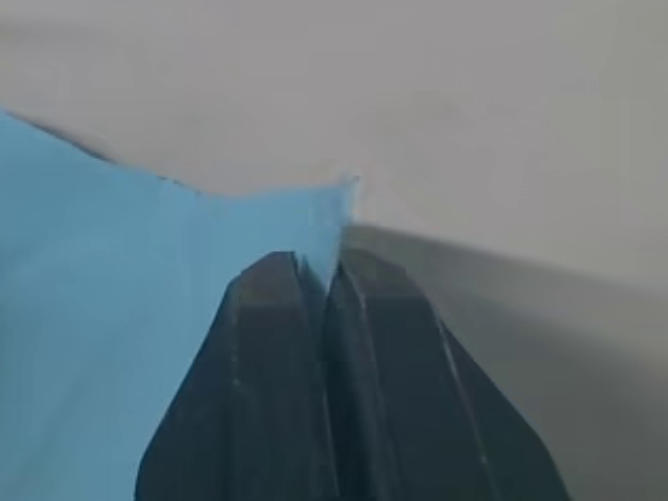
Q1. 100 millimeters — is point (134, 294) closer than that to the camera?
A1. no

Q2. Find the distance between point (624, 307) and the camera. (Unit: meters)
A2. around 0.12 meters

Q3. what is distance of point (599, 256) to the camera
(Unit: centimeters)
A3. around 12 centimeters

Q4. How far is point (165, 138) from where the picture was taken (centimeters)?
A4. around 16 centimeters

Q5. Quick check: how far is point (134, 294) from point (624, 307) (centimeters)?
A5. around 8 centimeters

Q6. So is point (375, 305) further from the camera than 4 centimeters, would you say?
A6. yes

